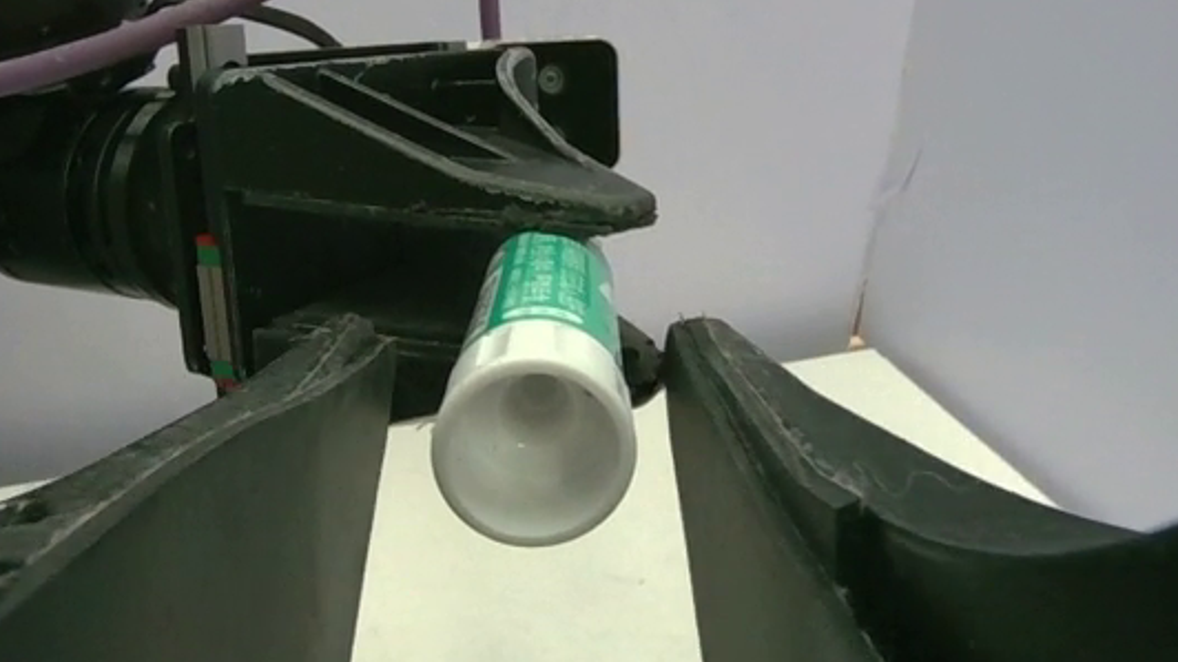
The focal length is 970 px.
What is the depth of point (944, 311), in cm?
75.9
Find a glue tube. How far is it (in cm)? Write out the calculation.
Pixel: (534, 432)
Edge pixels: (448, 389), (625, 389)
Apparent size = 625 − 448 = 177 px
Real size ≈ 1.7 cm
Distance from the camera = focal length × real size ÷ apparent size = 970 × 1.7 ÷ 177 = 9.3 cm
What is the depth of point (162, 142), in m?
0.183
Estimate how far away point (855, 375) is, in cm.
80.0
